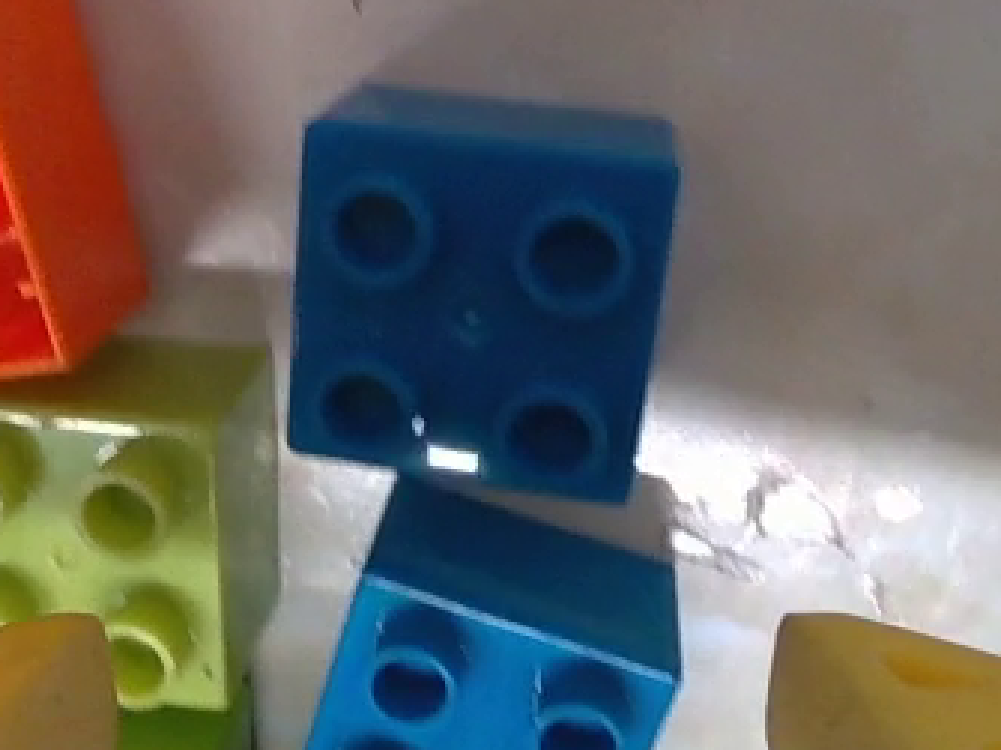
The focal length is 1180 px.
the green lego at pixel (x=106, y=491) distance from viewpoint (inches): 4
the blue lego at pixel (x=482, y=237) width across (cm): 3
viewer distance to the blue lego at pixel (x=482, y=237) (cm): 10
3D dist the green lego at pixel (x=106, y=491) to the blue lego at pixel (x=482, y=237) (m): 0.04
